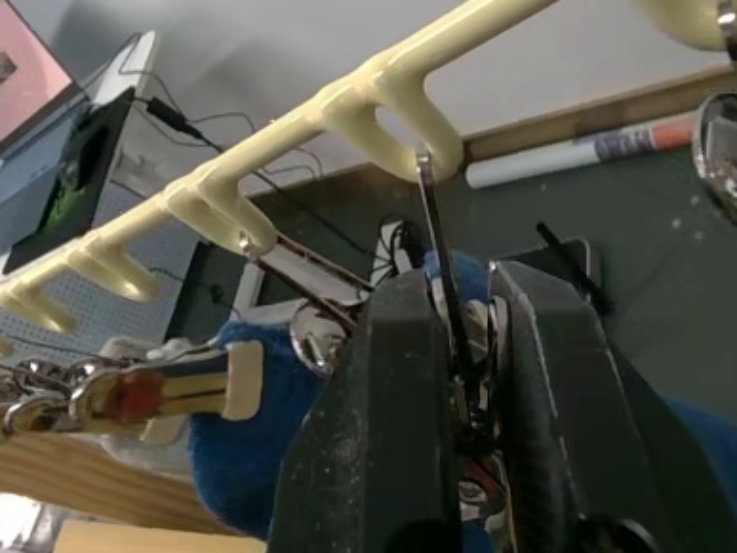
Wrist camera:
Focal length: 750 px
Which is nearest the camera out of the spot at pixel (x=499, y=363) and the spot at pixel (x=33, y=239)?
The spot at pixel (x=499, y=363), I think.
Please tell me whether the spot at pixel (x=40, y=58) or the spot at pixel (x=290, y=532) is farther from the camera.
The spot at pixel (x=40, y=58) is further.
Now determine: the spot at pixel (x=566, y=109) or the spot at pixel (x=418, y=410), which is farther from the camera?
the spot at pixel (x=566, y=109)
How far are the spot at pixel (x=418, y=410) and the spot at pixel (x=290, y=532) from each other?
My estimate is 1.5 centimetres.
